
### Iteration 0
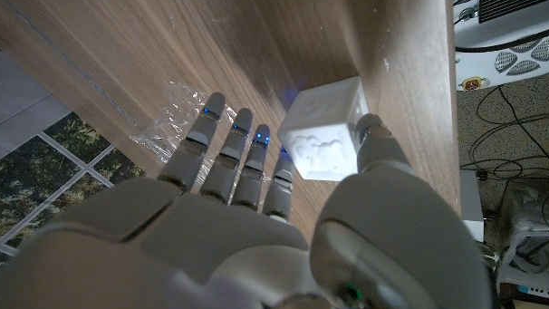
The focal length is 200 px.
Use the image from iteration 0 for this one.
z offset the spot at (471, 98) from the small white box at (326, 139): 78.1 centimeters
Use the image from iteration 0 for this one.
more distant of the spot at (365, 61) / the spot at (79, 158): the spot at (79, 158)

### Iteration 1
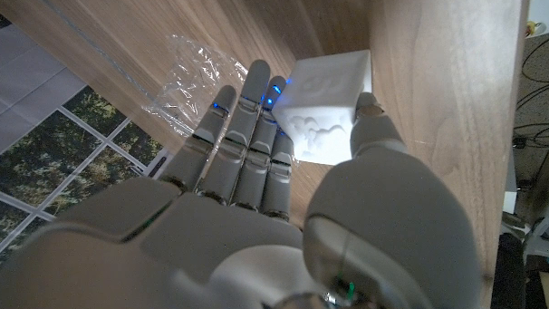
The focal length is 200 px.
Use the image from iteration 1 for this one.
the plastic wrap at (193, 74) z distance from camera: 27.4 centimeters

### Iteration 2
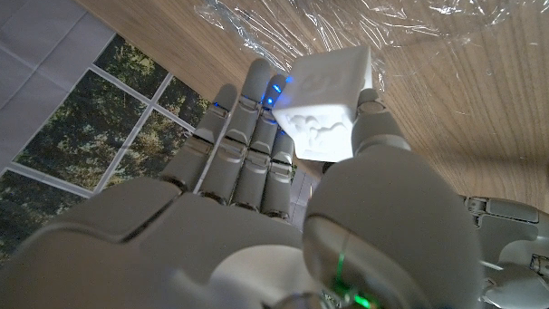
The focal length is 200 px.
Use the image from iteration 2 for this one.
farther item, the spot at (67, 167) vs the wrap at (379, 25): the spot at (67, 167)
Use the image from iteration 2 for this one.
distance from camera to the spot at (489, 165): 32.7 centimeters

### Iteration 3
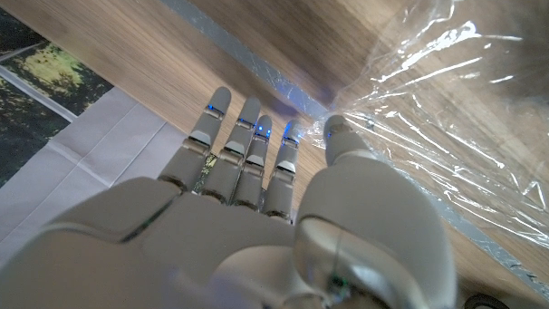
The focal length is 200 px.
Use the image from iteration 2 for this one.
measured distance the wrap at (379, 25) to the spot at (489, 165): 30.0 centimeters
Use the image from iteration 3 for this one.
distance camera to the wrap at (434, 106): 12.6 centimeters
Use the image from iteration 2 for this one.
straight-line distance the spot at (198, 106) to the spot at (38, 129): 27.7 centimeters
